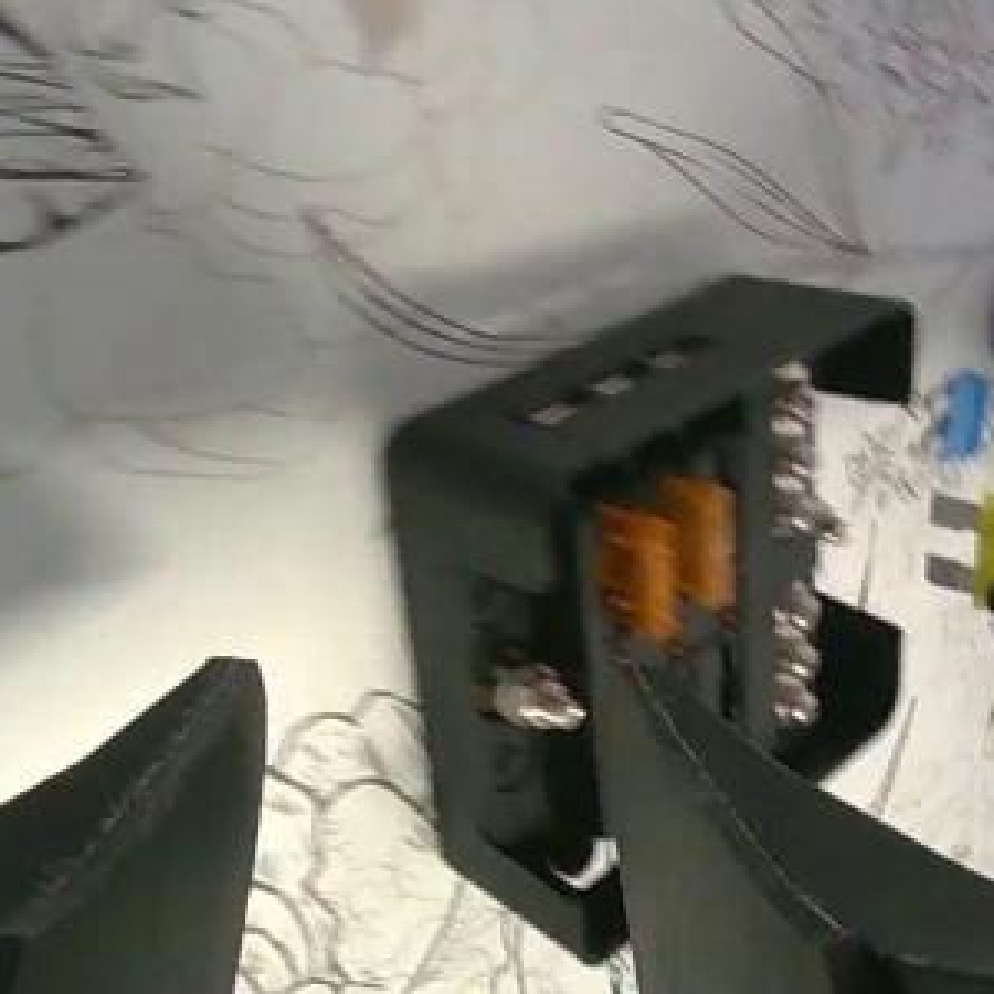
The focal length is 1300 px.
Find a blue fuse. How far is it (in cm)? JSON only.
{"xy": [962, 419], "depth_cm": 29.6}
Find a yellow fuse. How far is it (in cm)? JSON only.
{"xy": [697, 501], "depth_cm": 18.8}
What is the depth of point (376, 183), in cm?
17.3
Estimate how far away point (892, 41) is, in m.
0.242
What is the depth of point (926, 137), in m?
0.259
